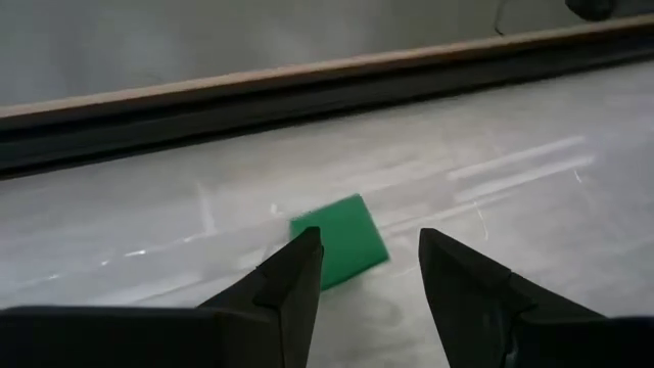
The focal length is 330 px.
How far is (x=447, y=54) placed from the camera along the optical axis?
0.184m

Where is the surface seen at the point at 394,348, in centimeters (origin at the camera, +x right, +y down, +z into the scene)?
(3.0, 7.3, 15.0)

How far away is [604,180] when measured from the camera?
19.4 cm

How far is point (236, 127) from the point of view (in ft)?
0.540

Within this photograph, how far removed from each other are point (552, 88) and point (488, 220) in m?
0.104

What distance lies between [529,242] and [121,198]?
0.677 ft

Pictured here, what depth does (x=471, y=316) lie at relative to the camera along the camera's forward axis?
6.9cm

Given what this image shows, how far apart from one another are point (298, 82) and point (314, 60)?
3.3 centimetres

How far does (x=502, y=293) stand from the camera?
63 mm

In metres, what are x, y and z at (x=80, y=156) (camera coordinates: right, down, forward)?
(-0.116, -0.014, 0.152)

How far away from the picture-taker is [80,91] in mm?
166

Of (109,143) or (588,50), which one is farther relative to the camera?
(588,50)

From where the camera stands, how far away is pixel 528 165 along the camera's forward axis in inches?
7.46

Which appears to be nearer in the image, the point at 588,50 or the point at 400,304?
the point at 400,304

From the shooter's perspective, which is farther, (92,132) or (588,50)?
(588,50)

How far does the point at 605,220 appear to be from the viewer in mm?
186

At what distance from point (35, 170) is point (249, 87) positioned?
0.104m

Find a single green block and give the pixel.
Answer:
[340,238]
